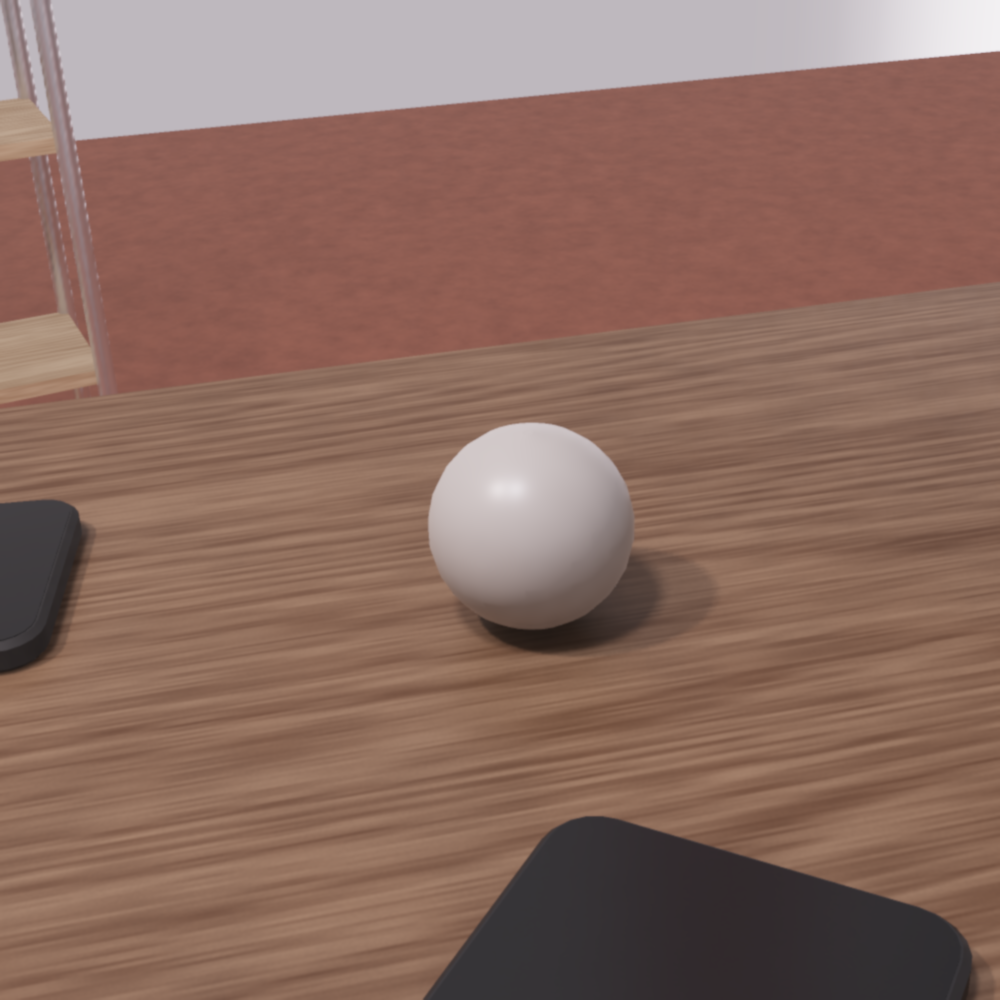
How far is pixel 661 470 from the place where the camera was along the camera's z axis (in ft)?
1.411

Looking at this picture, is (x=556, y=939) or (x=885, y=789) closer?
(x=556, y=939)

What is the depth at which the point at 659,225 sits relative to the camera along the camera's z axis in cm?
362.9

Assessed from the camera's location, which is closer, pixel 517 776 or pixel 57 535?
pixel 517 776

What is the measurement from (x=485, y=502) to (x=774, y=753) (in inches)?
3.16

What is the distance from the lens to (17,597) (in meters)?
0.367

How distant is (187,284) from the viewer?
340.3 cm

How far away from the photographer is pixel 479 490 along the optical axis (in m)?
0.336

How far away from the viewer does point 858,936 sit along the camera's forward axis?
0.257 metres

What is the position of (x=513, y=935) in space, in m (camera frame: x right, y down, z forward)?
(0.002, 0.073, 0.260)

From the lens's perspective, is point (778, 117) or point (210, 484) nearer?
point (210, 484)

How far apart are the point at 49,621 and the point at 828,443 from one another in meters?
0.218

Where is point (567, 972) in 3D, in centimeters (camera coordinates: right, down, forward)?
(1.1, 7.7, 25.2)

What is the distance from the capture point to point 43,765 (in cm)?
32.2

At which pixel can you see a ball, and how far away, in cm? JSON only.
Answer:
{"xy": [531, 526], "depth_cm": 33.2}

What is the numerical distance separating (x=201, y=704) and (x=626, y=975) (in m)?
0.127

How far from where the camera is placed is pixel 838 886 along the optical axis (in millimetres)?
267

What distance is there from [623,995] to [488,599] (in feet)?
0.367
